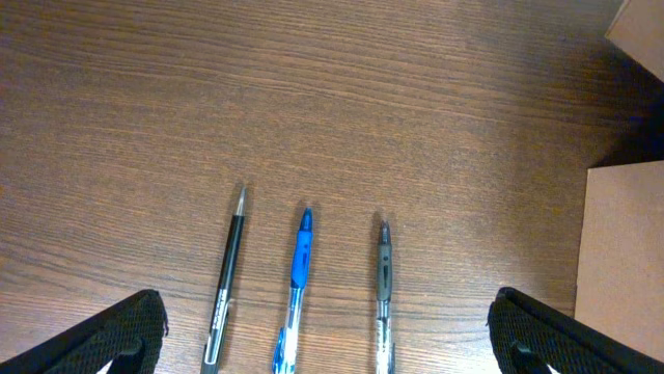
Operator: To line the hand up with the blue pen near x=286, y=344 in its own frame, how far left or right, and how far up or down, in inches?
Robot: left 1.3 in, down 5.3 in
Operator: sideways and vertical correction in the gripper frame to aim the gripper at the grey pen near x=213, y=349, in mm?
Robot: left 86 mm, down 138 mm
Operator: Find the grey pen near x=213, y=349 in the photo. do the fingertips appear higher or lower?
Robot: higher
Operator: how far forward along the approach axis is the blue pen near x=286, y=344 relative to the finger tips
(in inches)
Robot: 3.8 in
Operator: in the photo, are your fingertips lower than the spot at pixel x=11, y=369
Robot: no
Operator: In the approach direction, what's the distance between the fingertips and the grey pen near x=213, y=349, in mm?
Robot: 94 mm
